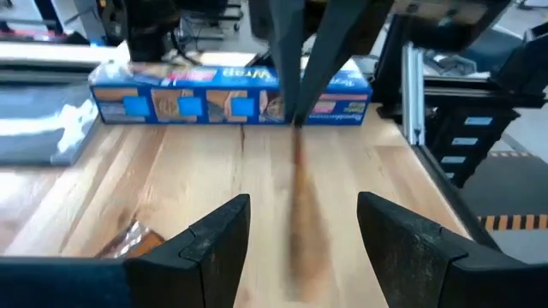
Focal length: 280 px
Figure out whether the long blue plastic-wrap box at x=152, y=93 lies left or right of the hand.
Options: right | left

left

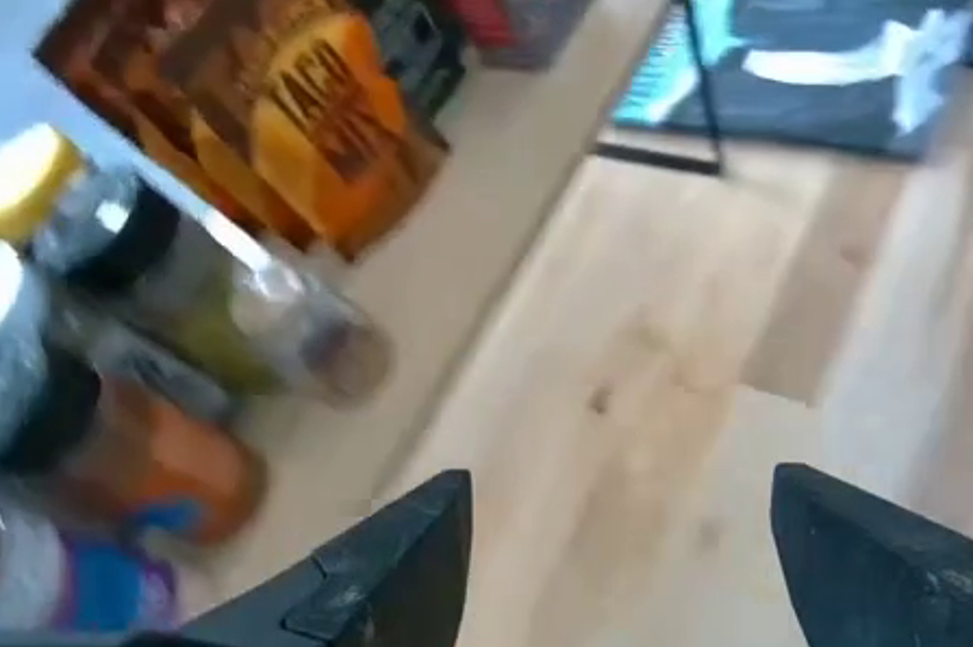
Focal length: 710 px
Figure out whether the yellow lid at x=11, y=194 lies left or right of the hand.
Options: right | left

left

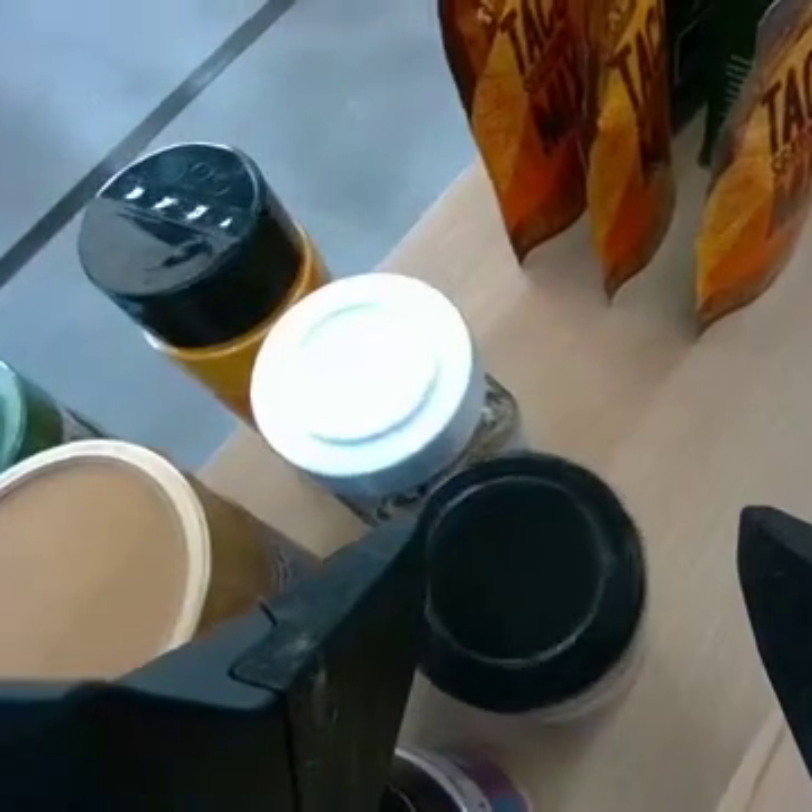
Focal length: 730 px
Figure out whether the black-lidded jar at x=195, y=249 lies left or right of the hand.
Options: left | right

left

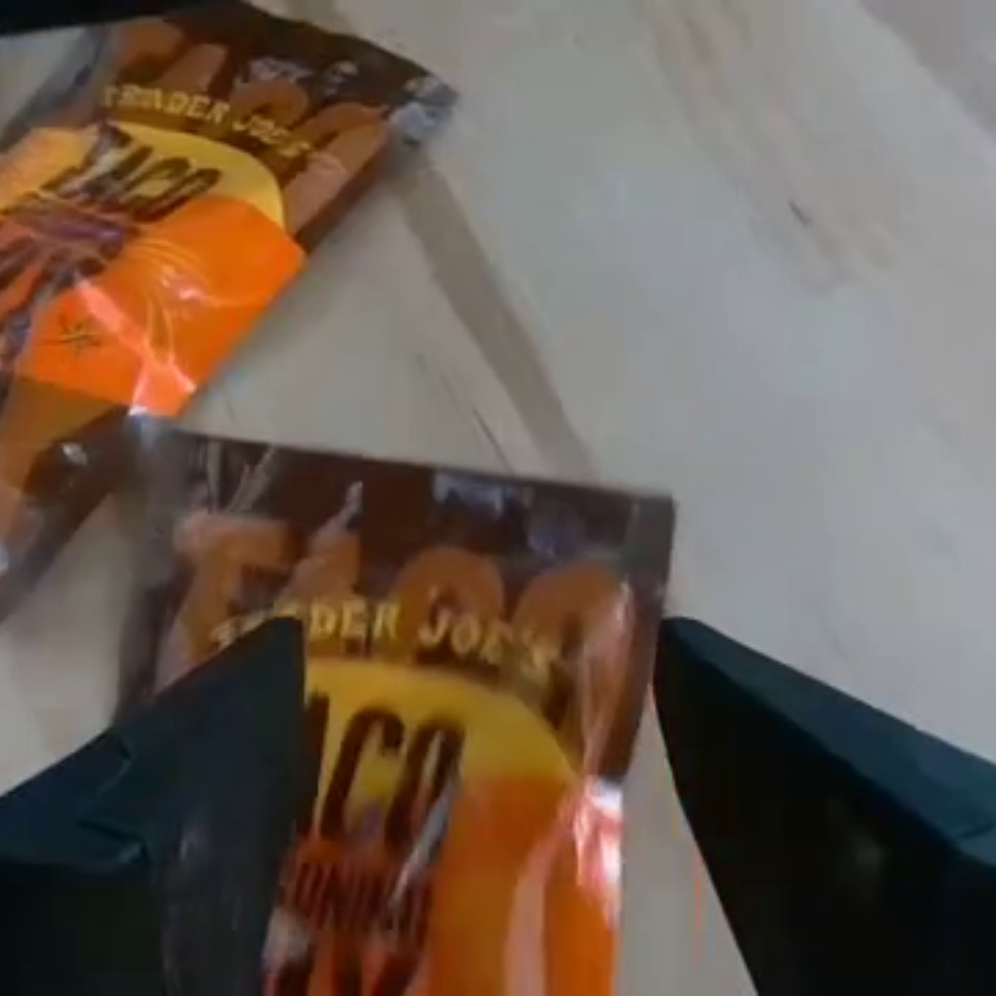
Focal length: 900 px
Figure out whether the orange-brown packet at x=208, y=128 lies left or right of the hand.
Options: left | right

left

